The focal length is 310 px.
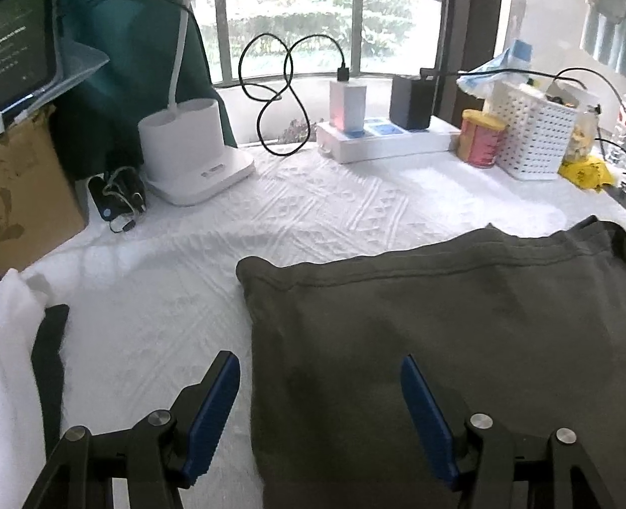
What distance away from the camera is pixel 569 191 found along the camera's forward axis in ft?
1.03

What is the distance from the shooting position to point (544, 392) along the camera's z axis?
0.14 meters

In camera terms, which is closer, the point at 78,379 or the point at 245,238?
the point at 78,379

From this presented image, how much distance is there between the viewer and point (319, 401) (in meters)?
0.14

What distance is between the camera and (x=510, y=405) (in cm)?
13.3

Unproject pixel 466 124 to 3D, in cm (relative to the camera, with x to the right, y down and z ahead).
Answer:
(18.7, -16.5, 32.4)

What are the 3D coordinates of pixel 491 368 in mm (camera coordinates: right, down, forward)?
(106, 66, 151)

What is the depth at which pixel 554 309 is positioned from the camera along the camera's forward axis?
0.17 m

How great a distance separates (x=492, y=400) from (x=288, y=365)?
4.61 inches

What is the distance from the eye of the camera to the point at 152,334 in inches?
6.72

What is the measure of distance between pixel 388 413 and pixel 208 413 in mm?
90

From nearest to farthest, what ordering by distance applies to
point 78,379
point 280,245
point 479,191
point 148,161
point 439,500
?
point 439,500 → point 78,379 → point 280,245 → point 148,161 → point 479,191

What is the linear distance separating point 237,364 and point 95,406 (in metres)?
0.11

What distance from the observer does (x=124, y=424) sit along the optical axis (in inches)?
5.01

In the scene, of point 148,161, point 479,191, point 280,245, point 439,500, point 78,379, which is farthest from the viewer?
point 479,191

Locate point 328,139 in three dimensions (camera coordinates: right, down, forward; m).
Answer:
(0.017, -0.133, 0.337)

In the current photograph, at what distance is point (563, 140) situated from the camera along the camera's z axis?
28.6 cm

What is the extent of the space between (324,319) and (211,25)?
5.985 feet

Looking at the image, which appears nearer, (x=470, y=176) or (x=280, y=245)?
(x=280, y=245)

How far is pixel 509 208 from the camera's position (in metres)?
0.28

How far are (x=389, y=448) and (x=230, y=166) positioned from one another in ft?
0.93

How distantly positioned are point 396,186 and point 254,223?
0.15 metres

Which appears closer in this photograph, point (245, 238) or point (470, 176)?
point (245, 238)
